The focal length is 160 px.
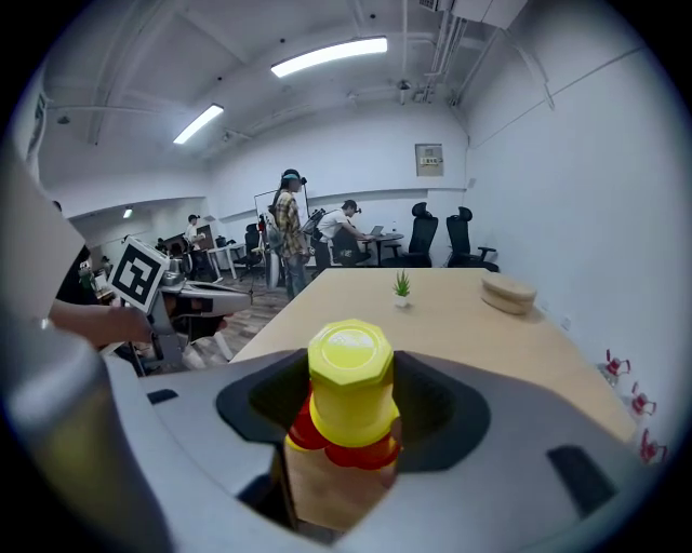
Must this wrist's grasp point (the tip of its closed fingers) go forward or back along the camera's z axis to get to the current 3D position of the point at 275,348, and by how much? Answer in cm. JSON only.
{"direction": "forward", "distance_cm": 29.9}

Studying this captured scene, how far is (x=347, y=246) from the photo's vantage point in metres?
2.72

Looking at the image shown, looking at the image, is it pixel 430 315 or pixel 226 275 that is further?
pixel 226 275

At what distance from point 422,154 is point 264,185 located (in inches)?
119.62

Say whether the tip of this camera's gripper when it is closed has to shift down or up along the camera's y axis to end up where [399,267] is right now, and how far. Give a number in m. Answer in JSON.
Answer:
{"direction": "up", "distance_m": 0.118}

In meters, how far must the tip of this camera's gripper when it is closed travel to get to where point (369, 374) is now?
0.03

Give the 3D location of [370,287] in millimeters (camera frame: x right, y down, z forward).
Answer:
(83, 67, 731)

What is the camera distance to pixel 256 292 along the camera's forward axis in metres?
2.58

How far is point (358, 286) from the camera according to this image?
74.7cm

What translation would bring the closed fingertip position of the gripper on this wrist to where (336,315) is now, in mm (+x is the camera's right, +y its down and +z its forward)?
(-45, 94, 436)

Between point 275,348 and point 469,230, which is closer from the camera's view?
point 275,348

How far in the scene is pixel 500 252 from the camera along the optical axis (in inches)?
63.84

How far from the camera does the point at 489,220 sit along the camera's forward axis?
5.859 ft

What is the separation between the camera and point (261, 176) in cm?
285.0

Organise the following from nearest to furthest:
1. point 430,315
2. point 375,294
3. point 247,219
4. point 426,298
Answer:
point 430,315, point 426,298, point 375,294, point 247,219

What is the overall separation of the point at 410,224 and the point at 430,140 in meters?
1.45

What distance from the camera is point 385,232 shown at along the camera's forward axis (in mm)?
2713

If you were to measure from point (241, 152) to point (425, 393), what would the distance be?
4.56 metres

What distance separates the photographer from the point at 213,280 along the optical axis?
3380 millimetres

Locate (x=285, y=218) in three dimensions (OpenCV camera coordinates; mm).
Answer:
(-637, -525, 1466)

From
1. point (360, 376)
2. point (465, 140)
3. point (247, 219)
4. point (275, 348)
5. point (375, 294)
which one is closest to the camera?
point (360, 376)

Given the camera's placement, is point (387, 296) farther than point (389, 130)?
No

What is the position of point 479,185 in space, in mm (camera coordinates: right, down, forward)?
(1878, -1296, 1865)

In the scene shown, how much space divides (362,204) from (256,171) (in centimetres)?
239.2

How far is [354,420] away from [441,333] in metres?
0.42

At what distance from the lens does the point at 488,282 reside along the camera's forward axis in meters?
0.49

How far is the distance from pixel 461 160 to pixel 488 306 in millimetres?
2790
